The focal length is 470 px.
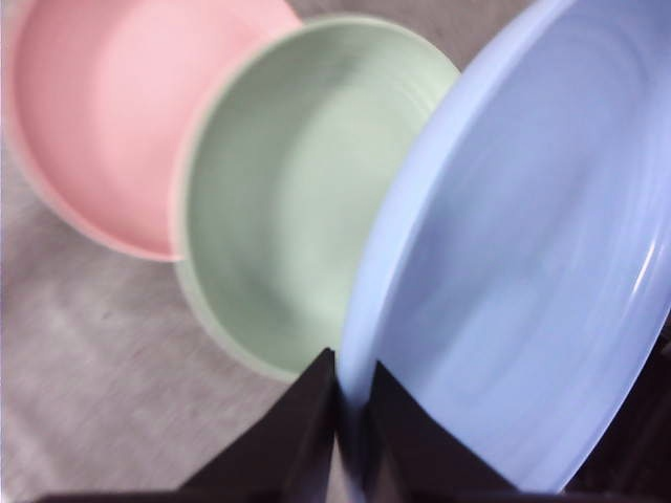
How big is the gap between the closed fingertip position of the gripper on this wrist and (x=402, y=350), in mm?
25

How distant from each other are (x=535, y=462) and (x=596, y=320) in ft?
0.21

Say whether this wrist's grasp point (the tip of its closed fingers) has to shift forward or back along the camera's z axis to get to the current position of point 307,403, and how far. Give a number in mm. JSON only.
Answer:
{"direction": "back", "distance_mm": 32}

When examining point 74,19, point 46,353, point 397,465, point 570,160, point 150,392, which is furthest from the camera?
point 46,353

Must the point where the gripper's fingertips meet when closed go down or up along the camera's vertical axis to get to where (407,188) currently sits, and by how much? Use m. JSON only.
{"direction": "up", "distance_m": 0.041}

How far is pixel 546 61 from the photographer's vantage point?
0.404 feet

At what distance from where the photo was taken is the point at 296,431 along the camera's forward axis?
3.20 inches

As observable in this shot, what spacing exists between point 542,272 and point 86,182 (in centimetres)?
27.5

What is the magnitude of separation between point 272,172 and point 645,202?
173mm

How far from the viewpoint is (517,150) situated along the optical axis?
13.6cm

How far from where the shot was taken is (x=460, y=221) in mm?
135

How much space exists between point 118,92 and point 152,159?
1.83 inches

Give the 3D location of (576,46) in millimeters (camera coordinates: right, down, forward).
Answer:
(62, -54, 126)

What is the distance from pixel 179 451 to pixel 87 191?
0.19 meters

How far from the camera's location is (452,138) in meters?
0.09

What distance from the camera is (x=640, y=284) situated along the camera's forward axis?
0.21 m

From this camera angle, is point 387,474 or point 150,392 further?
point 150,392

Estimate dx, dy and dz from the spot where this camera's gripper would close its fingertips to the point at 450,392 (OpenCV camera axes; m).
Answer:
(0.037, 0.021, 0.045)

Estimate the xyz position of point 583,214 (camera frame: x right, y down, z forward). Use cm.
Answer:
(9.2, -1.4, 18.2)

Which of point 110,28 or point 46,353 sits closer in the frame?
point 110,28

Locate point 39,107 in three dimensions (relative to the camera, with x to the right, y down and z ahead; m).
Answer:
(-0.188, -0.088, 0.292)

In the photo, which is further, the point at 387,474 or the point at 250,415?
the point at 250,415

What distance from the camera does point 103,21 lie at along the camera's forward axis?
0.998 feet

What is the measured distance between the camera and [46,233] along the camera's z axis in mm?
408

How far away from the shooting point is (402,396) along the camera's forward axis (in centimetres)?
9.3

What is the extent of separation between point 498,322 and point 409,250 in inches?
4.11

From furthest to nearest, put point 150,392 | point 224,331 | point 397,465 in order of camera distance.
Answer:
1. point 150,392
2. point 224,331
3. point 397,465
